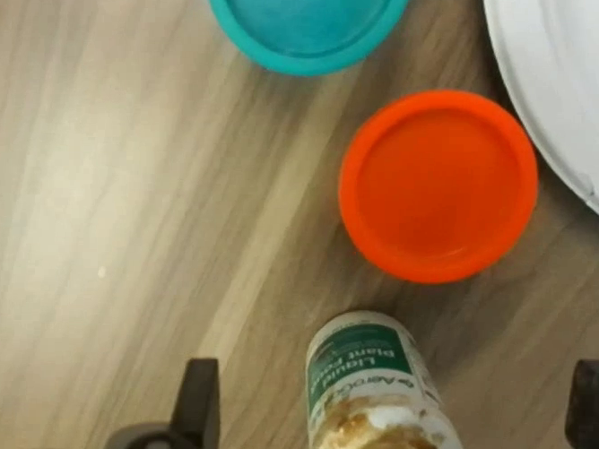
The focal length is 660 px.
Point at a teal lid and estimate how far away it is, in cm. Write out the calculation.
Position in the image: (310, 10)
Edges: (217, 20), (398, 20)
Span in the image = 398 − 217 = 181 px
Real span ≈ 4.4 cm
Depth = focal length × real span ÷ span in the image = 660 × 4.4 ÷ 181 = 16.0 cm
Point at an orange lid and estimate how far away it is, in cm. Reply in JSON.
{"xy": [438, 186], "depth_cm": 17.6}
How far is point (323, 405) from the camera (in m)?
0.19
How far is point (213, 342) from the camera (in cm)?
24.7
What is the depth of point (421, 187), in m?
0.18
